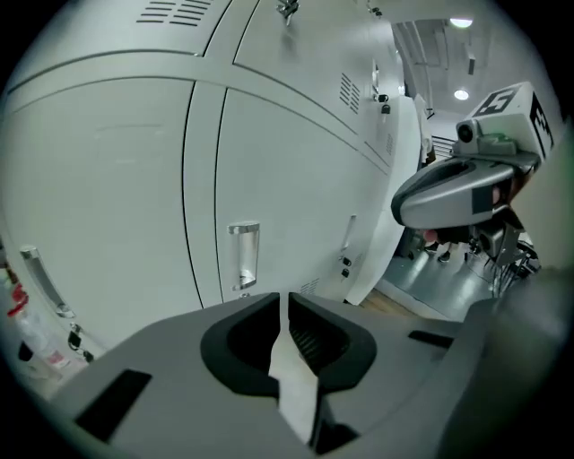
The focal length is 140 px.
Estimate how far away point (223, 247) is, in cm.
16.8
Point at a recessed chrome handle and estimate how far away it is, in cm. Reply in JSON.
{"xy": [242, 256], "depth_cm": 19.0}
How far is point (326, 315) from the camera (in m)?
0.065
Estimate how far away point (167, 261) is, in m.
0.127
